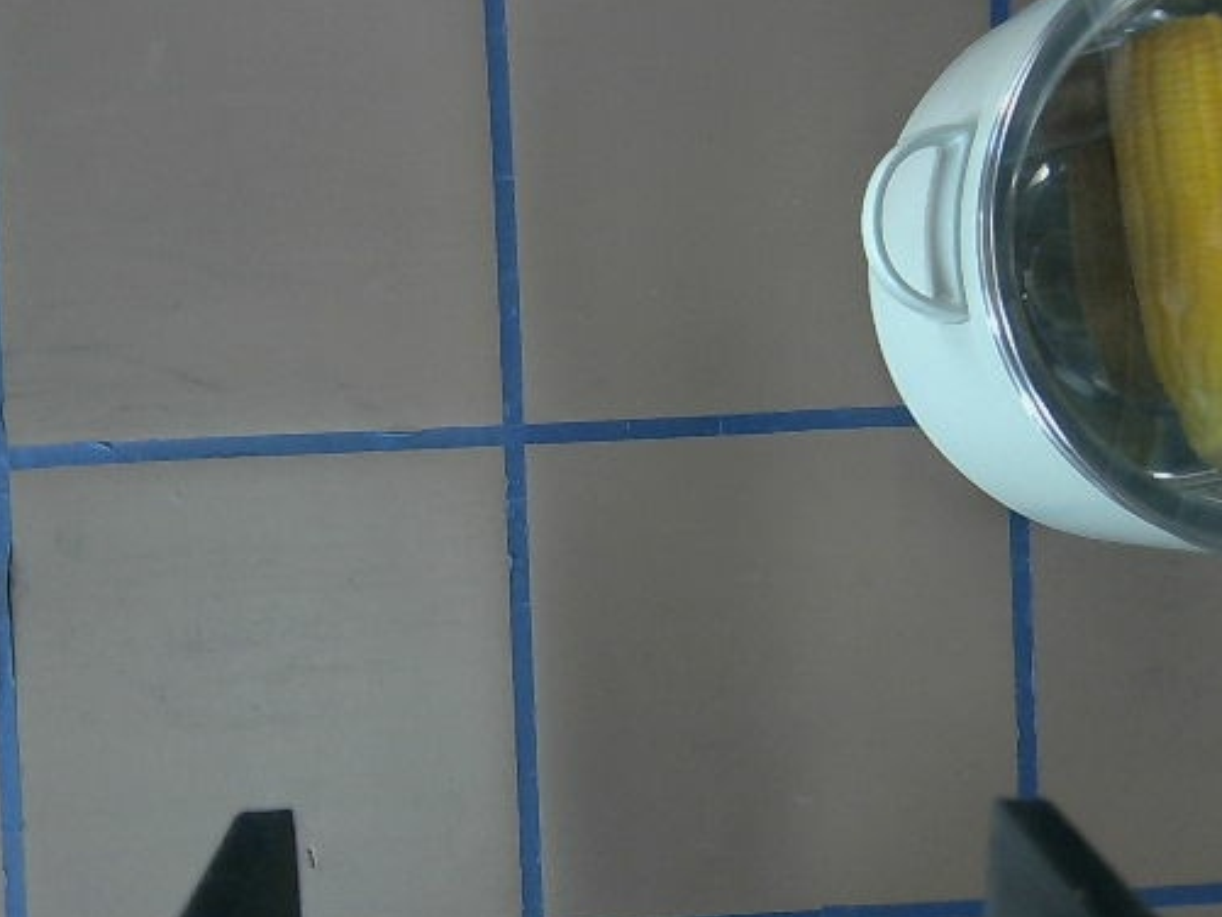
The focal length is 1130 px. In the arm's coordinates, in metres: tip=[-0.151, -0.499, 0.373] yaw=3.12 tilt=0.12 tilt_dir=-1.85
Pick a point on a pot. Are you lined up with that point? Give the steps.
Pot: pixel (1008, 176)
Going straight down, the gripper lands at: (549, 555)
Offset right in the picture ≈ 0.161 m
Offset up in the picture ≈ 0.148 m
Picture right, in the arm's axes = (cos(yaw), sin(yaw)) = (cos(3.12), sin(3.12)) = (-1.000, 0.022)
Picture up, in the arm's axes = (-sin(yaw), cos(yaw)) = (-0.022, -1.000)
Move = offset right × picture right + offset up × picture up = 0.161 × (-1.000, 0.022) + 0.148 × (-0.022, -1.000) = (-0.164, -0.144) m
Goal = tip + move = (-0.151, -0.499) + (-0.164, -0.144) = (-0.315, -0.643) m
Distance to move = √((-0.164)² + (-0.144)²) = 0.218 m
Lined up (within 0.02 m)? 0.218 ≥ 0.02, so no
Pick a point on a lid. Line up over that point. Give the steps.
Lid: pixel (1150, 201)
Going straight down, the gripper lands at: (549, 555)
Offset right in the picture ≈ 0.246 m
Offset up in the picture ≈ 0.150 m
Picture right, in the arm's axes = (cos(yaw), sin(yaw)) = (cos(3.12), sin(3.12)) = (-1.000, 0.022)
Picture up, in the arm's axes = (-sin(yaw), cos(yaw)) = (-0.022, -1.000)
Move = offset right × picture right + offset up × picture up = 0.246 × (-1.000, 0.022) + 0.150 × (-0.022, -1.000) = (-0.249, -0.145) m
Goal = tip + move = (-0.151, -0.499) + (-0.249, -0.145) = (-0.400, -0.644) m
Distance to move = √((-0.249)² + (-0.145)²) = 0.288 m
Lined up before the move (within 0.02 m)? 0.288 ≥ 0.02, so no
